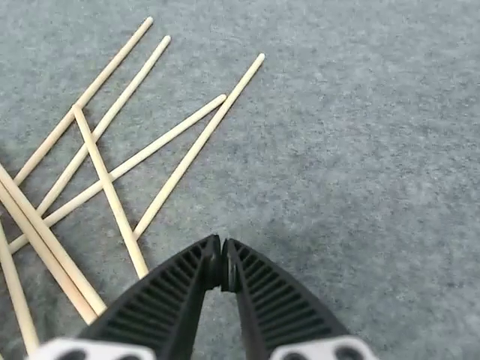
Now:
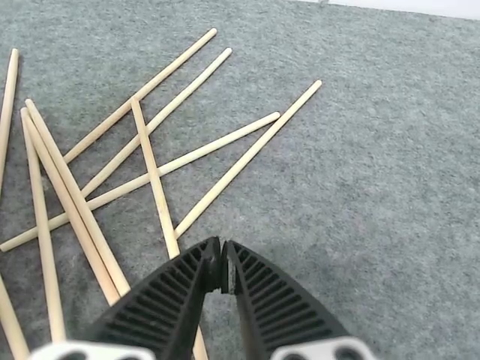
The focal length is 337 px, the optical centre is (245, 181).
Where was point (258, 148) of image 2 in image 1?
[208, 134]
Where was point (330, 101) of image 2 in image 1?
[276, 73]
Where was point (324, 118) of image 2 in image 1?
[271, 91]
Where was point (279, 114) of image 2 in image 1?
[225, 95]
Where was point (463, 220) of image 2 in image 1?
[414, 169]
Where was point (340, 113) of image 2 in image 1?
[287, 84]
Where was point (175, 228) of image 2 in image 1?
[133, 228]
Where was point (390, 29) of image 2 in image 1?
out of view
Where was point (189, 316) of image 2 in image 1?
on the gripper
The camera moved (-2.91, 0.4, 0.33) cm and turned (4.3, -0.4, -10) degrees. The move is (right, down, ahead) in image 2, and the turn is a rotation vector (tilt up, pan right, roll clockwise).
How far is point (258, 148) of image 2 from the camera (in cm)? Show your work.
In image 1: (208, 134)
Lens distortion: small
With the camera's turn undone = (208, 134) rotated by (-4.3, 0.4, 10) degrees = (217, 154)
Parallax in x = 217 - 258 = -41 px
Pixels from centre = 217 - 245 = -28 px
Depth = (focal length * move right - pixels from centre * move ahead) / parallax = (337 * (-2.91) - (-28) * 0.33) / (-41) = (-980.67 - (-9.24)) / (-41) = -971.43 / (-41) = 23.7 cm
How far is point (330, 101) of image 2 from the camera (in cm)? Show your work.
In image 1: (276, 73)
Lens distortion: small
With the camera's turn undone = (276, 73) rotated by (-4.3, 0.4, 10) degrees = (293, 107)
Parallax in x = 293 - 330 = -37 px
Pixels from centre = 293 - 245 = 48 px
Depth = (focal length * move right - pixels from centre * move ahead) / parallax = (337 * (-2.91) - 48 * 0.33) / (-37) = (-980.67 - 15.84) / (-37) = -996.51 / (-37) = 26.9 cm
